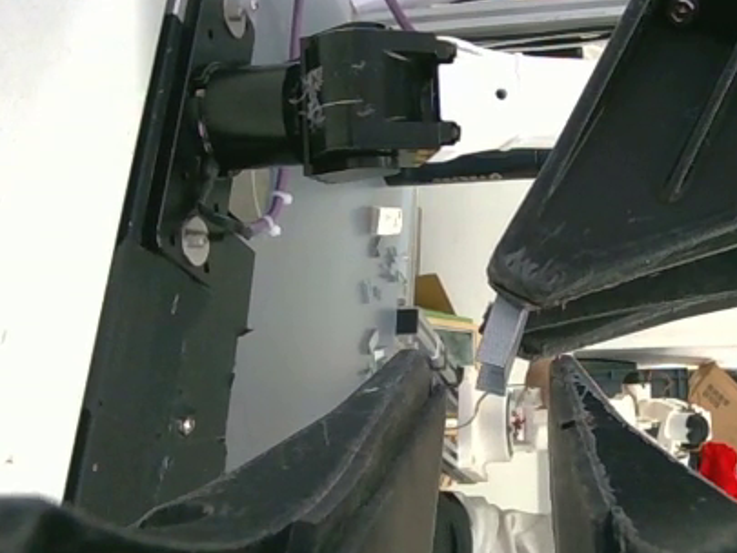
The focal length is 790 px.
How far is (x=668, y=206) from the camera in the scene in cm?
14.0

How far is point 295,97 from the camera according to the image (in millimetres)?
467

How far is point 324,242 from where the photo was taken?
2.341ft

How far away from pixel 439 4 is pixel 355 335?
34.8 centimetres

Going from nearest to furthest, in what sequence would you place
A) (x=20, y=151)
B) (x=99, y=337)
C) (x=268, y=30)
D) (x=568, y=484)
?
(x=568, y=484) < (x=20, y=151) < (x=99, y=337) < (x=268, y=30)

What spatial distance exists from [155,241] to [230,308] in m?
0.096

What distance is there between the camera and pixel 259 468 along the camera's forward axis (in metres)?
0.093

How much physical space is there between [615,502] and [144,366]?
392 millimetres

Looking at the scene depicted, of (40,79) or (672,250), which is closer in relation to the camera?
(672,250)

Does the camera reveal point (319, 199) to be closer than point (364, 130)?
No

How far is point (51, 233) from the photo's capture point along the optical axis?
1.252 feet

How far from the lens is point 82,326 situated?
1.307 ft

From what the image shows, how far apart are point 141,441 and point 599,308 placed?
1.087ft

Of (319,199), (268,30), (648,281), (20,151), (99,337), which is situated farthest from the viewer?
(319,199)

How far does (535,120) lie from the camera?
1.472 feet

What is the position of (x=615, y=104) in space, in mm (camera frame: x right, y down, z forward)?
(49, -34, 150)

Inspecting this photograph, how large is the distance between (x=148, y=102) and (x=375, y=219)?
15.73 inches

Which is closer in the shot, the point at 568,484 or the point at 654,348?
the point at 568,484

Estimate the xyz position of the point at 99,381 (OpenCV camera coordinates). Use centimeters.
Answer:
(-12.6, 5.0, 40.7)

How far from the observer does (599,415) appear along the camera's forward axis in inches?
4.03

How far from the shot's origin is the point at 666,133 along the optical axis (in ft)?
0.478

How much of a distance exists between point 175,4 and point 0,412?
261 mm

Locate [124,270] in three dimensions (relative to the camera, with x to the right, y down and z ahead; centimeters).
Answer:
(-12.1, -0.3, 42.9)
